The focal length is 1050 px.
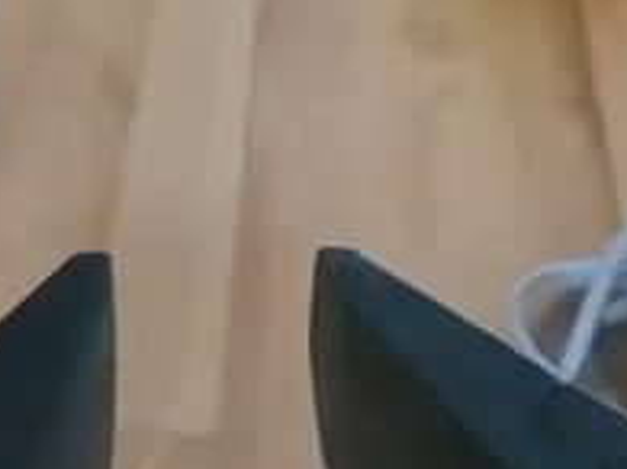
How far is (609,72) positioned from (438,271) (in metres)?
0.123

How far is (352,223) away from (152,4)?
5.56 inches

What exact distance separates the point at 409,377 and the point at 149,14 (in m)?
0.394

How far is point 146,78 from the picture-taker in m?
0.430

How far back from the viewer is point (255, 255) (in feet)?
1.270

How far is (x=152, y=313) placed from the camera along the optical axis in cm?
37.1

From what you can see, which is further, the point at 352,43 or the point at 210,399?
the point at 352,43

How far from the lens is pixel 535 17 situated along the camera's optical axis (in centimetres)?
46.1

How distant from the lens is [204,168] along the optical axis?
1.335 feet

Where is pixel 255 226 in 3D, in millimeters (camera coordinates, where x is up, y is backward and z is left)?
(3, -393, 23)

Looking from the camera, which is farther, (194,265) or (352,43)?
(352,43)

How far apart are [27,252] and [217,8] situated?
14.5 centimetres

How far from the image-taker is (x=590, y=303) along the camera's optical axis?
0.323 m

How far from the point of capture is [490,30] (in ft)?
1.493

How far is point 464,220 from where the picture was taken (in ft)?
1.317

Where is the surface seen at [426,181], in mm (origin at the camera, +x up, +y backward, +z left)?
(21, -410, -41)

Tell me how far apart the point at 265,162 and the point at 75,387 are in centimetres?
34.1

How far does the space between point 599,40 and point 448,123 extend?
0.081 meters

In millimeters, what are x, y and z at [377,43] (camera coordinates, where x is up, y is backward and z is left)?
(81, -449, -26)

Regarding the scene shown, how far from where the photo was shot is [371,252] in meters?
0.391
